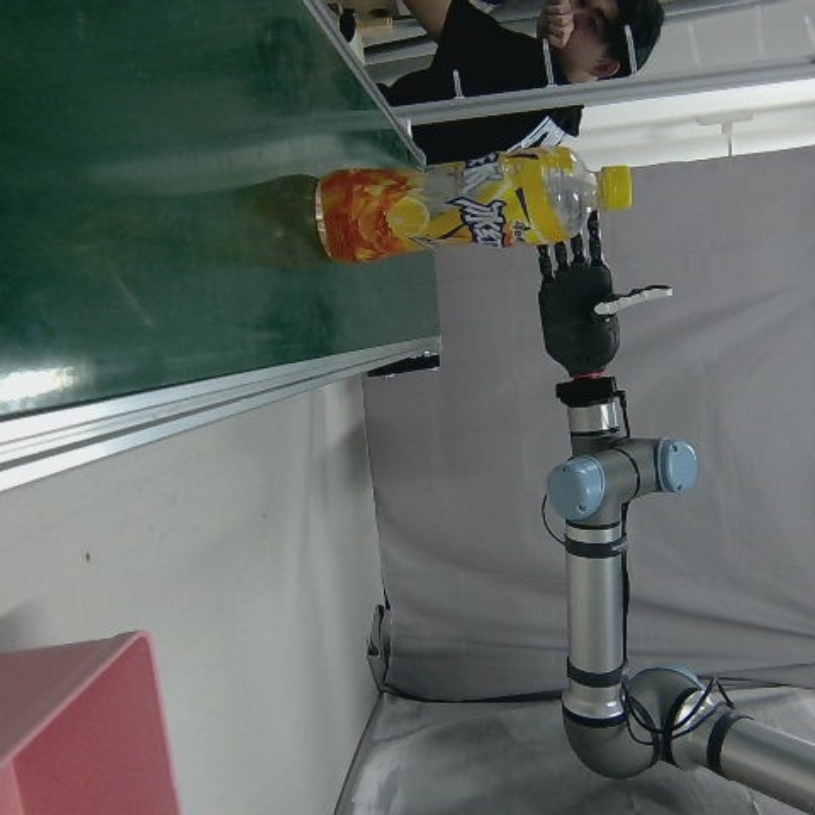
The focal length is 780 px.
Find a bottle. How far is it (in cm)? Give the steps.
Pixel: (535, 194)
Edge pixels: (470, 162), (477, 241)
Size in pixels = sqrt((477 - 470)**2 + (241 - 162)**2) = 79 px
True size ~ 5.5 cm
Distance = focal length * true size / size in pixels = 780 * 5.5 / 79 = 54.3 cm
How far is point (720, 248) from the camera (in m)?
1.406
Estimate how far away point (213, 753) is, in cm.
76.4
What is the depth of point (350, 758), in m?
1.239
